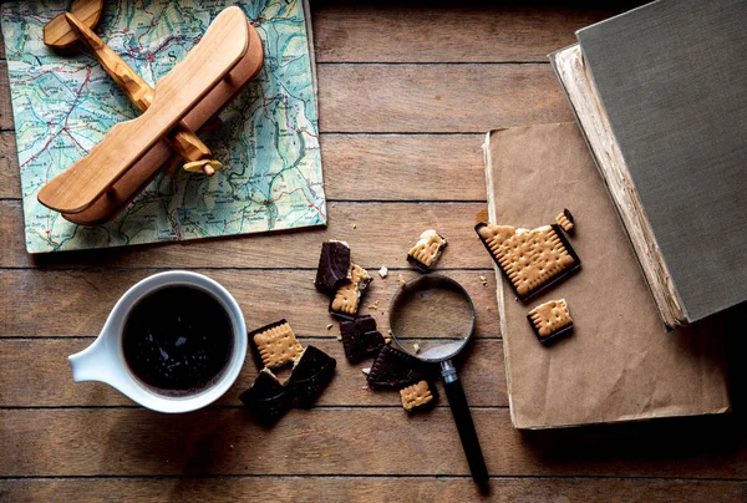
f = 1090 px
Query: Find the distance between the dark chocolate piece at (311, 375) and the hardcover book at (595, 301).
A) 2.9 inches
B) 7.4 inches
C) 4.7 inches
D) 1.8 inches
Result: B)
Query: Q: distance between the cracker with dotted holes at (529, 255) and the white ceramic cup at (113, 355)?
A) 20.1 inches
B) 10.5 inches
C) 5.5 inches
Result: B)
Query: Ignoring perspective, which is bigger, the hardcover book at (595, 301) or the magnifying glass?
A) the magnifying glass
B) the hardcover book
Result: B)
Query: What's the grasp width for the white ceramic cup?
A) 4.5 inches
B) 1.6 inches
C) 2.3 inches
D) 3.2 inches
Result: D)
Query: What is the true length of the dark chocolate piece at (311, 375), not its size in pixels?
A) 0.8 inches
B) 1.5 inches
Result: B)
